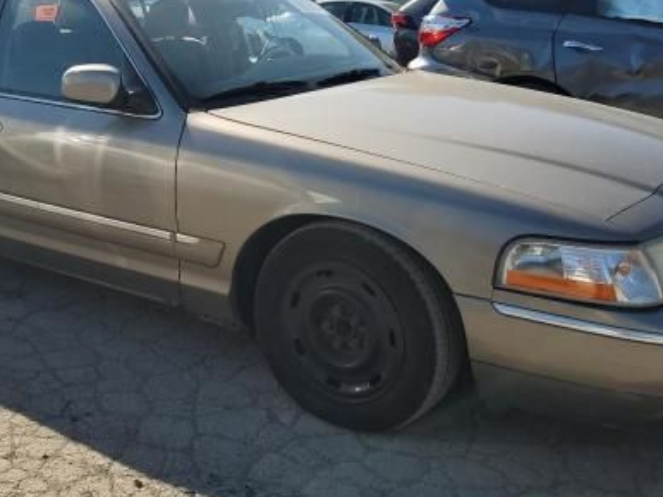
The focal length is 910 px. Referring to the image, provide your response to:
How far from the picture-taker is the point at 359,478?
9.24 feet

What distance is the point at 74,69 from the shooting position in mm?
3239

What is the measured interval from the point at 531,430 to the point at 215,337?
1361 millimetres

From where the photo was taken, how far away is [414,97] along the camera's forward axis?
352 cm

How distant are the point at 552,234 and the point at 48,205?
2014 millimetres

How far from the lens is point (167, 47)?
345cm

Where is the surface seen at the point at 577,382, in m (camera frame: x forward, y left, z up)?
(2.64, -0.69, -0.37)

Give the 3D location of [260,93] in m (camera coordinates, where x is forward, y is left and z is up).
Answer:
(3.44, 0.27, 0.59)

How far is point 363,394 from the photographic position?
300cm

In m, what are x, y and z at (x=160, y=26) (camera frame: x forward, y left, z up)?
(3.53, 0.68, 0.88)

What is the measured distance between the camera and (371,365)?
295 centimetres

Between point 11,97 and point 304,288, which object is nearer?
point 304,288

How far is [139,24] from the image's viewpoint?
11.4ft

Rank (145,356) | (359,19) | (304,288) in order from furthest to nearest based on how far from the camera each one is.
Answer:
(359,19) > (145,356) > (304,288)

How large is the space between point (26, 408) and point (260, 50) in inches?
66.3

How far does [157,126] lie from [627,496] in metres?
1.96

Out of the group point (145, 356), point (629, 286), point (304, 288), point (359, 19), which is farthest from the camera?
point (359, 19)

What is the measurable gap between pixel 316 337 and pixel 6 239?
5.28 ft

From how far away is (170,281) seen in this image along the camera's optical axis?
11.1 ft

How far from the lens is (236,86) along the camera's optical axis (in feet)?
11.3

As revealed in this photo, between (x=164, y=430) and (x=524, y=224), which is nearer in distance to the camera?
(x=524, y=224)

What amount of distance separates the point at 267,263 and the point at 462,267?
72 cm

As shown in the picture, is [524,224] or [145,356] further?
[145,356]
